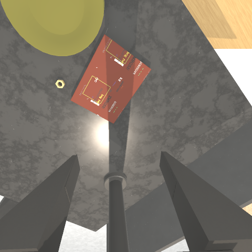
what depth is the plate at (x=56, y=23) at
[A] 15.0 centimeters
[B] 31.4 centimeters
B
what depth is the box at (x=109, y=80) at
[A] 24.1 centimeters
[B] 56.8 centimeters
[C] 37.0 centimeters
C
what depth is point (x=241, y=84) at
[A] 217.3 centimeters
[B] 332.6 centimeters
[C] 142.0 centimeters
C
